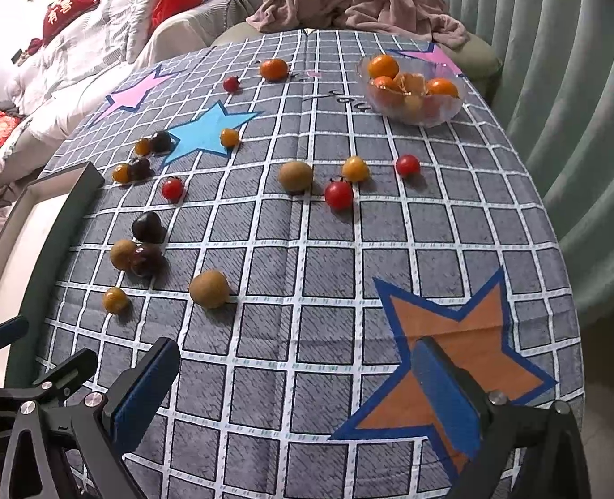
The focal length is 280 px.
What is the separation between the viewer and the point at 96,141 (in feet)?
1.11

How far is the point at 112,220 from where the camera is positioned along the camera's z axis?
23.2 centimetres

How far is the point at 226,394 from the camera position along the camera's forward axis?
0.487 ft

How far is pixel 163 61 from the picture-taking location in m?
0.50

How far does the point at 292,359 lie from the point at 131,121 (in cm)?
43.5

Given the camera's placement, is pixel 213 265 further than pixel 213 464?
Yes

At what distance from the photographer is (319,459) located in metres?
0.12

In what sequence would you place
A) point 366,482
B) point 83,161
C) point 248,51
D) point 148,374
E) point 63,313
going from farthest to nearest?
point 248,51 → point 83,161 → point 63,313 → point 366,482 → point 148,374

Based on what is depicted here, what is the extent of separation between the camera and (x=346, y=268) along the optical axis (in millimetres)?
187

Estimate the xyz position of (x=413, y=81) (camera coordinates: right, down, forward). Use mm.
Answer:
(111, -173, 231)

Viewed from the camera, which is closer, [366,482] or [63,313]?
[366,482]

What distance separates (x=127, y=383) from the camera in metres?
0.07

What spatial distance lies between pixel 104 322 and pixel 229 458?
0.15 m

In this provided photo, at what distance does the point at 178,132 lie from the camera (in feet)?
0.98

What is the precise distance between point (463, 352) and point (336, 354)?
0.08 m

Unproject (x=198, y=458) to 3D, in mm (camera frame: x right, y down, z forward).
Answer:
(-67, 130, 126)

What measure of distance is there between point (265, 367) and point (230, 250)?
0.297 ft

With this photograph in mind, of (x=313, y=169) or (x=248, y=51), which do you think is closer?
(x=313, y=169)

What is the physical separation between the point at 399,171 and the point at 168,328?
0.22 m

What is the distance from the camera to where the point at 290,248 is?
19.7 cm

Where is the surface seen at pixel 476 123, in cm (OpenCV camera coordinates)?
(20.7, -15.5, 26.3)

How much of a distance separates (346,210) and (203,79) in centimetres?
37.4

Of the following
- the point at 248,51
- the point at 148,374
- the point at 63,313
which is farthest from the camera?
the point at 248,51
